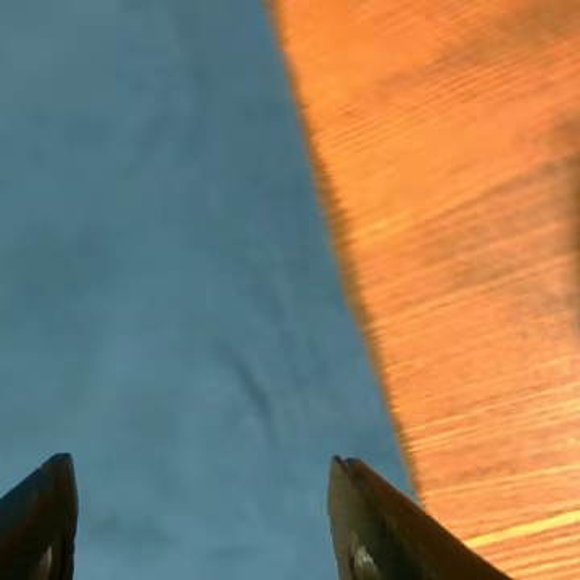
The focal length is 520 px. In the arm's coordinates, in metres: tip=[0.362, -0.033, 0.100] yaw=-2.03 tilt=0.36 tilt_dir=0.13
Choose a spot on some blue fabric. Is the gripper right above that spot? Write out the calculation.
Blue fabric: pixel (26, 242)
Going straight down, the gripper lands at: (275, 340)
Error right in the image ≈ -0.108 m
Error up in the image ≈ 0.037 m
Image right, in the arm's axes = (cos(yaw), sin(yaw)) = (cos(-2.03), sin(-2.03)) = (-0.443, -0.896)
Image up, in the arm's axes = (-sin(yaw), cos(yaw)) = (0.896, -0.443)
Move = error right × image right + error up × image up = -0.108 × (-0.443, -0.896) + 0.037 × (0.896, -0.443) = (0.081, 0.080) m
New position = tip + move = (0.362, -0.033) + (0.081, 0.080) = (0.443, 0.047) m
Length of the move = √(0.081² + 0.080²) = 0.114 m
Lined up (within 0.02 m)? 0.114 ≥ 0.02, so no
